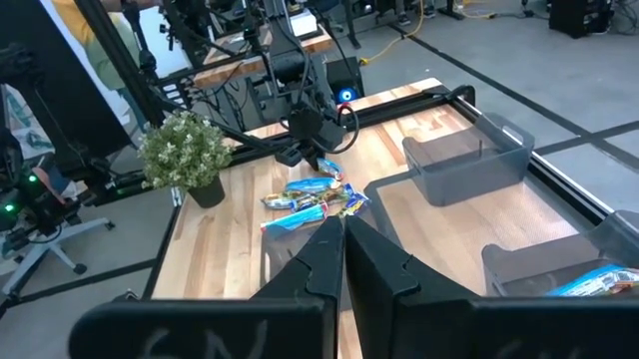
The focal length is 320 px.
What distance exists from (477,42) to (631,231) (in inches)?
141.60

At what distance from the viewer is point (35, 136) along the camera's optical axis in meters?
2.301

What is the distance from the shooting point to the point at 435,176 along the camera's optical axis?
540 millimetres

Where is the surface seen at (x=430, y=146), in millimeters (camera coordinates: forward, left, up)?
(645, -225, 60)

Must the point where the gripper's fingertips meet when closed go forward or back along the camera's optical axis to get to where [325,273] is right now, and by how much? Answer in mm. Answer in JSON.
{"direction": "back", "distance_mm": 42}

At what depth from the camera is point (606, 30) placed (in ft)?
9.272

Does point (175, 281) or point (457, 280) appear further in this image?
point (175, 281)

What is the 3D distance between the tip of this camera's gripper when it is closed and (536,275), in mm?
442

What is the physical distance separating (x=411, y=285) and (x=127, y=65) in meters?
0.797

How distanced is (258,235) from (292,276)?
0.588 metres

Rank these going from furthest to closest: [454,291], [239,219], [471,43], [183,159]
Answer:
[471,43] → [239,219] → [183,159] → [454,291]

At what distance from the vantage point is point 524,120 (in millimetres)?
2119

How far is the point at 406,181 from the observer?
653mm

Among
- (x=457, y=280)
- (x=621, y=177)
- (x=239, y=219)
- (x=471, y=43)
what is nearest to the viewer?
(x=457, y=280)

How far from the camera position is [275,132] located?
96.1cm

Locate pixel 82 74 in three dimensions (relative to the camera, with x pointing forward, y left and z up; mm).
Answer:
(2853, 2081, 906)

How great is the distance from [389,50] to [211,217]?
3.727 m

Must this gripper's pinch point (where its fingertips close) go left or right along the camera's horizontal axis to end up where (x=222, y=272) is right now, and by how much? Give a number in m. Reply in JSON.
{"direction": "left", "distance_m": 0.181}

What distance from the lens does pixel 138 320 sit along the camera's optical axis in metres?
0.034

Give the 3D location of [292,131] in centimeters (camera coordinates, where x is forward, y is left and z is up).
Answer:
(59.5, 4.6, 8.3)

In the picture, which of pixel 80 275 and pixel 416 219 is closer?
pixel 416 219

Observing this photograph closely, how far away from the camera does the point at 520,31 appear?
334.4 cm

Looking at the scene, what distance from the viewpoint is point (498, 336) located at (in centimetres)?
3.5

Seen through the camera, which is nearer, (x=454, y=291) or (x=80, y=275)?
(x=454, y=291)

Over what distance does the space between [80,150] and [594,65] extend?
10.690ft

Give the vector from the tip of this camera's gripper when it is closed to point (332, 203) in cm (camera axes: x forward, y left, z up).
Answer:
(53.2, -2.0, -3.5)
